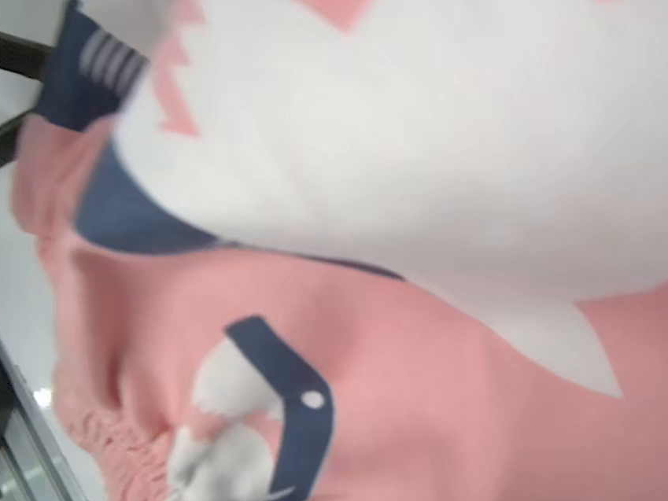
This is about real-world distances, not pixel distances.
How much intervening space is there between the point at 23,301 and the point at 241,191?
23.1cm

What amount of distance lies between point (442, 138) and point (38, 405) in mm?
261

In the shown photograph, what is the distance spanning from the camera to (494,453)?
0.267ft

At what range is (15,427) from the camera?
27.8 centimetres

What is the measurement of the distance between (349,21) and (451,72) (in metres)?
0.013

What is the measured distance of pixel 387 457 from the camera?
0.309ft

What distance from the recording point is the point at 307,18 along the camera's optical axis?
62mm

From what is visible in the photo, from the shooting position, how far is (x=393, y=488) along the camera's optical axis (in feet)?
0.303

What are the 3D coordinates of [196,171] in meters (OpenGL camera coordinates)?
(-0.017, 0.009, -0.071)

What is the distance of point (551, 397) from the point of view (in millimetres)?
76

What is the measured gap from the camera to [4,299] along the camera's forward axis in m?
0.274

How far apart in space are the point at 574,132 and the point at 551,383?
1.58 inches

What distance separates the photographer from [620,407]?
0.071m

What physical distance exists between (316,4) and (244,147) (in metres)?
0.017

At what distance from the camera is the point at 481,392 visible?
3.27 inches

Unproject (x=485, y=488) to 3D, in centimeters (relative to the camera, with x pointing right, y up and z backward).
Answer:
(2.5, -3.7, -8.2)

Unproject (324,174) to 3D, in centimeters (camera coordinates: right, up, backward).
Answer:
(-0.1, 0.8, -6.3)
